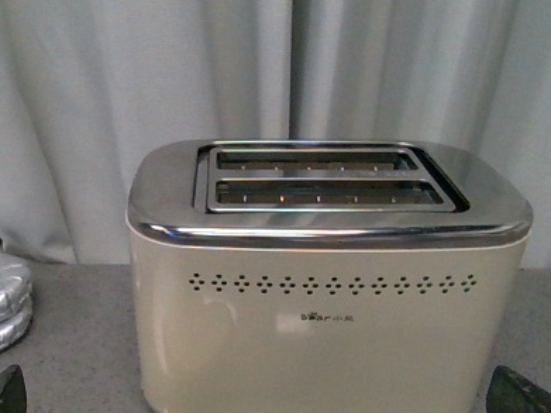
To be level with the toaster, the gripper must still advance 20.1 cm.
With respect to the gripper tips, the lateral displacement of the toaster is 6.3 cm to the right.
